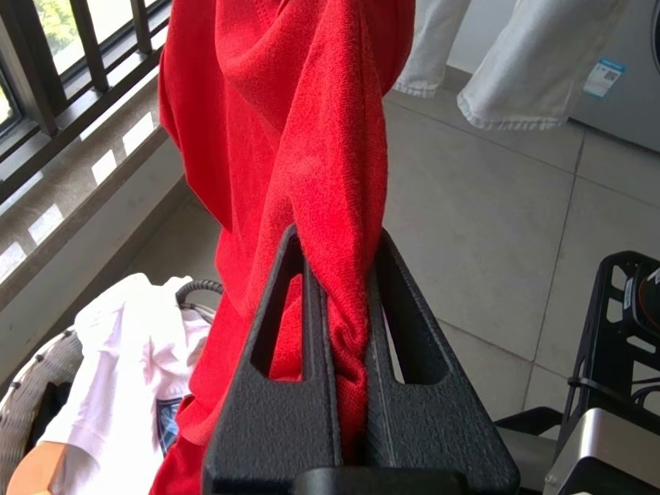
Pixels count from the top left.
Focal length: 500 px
Operator: Please tell me the depth of the surface at 107,38 as seen from the camera. Answer in metres.
Robot: approximately 0.889 m
Operator: How much further away from here is the surface at 655,187 than the surface at 627,349 (metres)?
Robot: approximately 0.874 m
Operator: At what distance from the camera does the round white-rimmed basket @ 18,417 appear (metres)?
Robot: approximately 0.568 m
Operator: Which has the larger depth value, the surface at 96,416 or the surface at 176,182?
Robot: the surface at 176,182
Operator: Could you work out the distance between the round white-rimmed basket @ 18,417 and the surface at 96,416 (metres)?
Robot: approximately 0.096 m
Operator: What's the spatial distance between the surface at 627,349 and the surface at 107,38 (metres)?
Robot: approximately 0.935 m
